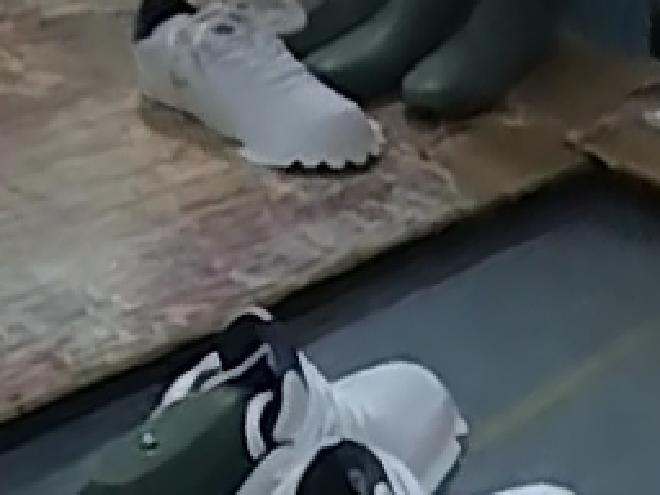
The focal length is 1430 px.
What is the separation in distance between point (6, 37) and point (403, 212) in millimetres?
543

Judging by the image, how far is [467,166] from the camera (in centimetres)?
119.0

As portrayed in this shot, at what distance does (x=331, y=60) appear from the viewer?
1295mm

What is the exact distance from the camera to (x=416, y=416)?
867mm

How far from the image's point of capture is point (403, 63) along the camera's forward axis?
134.9 cm

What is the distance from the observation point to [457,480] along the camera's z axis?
0.850 meters

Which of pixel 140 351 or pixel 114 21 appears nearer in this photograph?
pixel 140 351

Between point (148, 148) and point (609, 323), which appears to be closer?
point (609, 323)

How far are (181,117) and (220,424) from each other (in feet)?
1.758

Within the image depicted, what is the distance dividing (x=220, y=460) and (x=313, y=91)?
49.7 cm

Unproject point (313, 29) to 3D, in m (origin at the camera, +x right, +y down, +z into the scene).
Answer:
(-0.014, -0.195, 1.289)

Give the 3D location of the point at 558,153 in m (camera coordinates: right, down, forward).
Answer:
(0.195, -0.081, 1.212)

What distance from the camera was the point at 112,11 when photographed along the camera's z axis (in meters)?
1.584

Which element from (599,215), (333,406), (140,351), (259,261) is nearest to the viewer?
(333,406)

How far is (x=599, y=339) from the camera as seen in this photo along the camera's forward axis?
1.007 meters

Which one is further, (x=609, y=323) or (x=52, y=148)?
(x=52, y=148)

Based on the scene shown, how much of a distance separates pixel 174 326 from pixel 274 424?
0.242 metres

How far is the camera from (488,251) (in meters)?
1.103

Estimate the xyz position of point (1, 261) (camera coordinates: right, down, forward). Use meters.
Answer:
(-0.233, 0.010, 1.060)

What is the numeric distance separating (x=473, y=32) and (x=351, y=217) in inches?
12.85

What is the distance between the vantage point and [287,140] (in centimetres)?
118.2

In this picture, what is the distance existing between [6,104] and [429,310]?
0.465m

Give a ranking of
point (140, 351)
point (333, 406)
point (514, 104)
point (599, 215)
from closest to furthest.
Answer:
point (333, 406) → point (140, 351) → point (599, 215) → point (514, 104)
